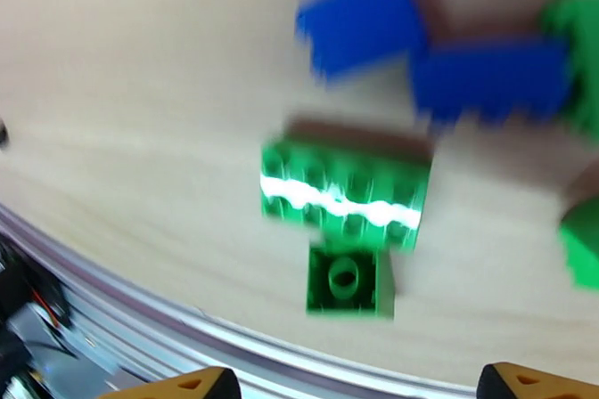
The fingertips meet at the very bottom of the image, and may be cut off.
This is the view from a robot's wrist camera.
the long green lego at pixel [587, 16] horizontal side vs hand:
Right.
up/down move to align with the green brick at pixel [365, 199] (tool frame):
Up by 2.5 cm.
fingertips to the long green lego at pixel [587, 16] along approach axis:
3.8 cm.
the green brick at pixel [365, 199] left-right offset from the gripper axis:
Right by 0.2 cm.
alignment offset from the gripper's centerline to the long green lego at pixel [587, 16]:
Right by 6.5 cm, up by 9.5 cm.
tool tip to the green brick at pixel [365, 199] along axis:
6.2 cm.
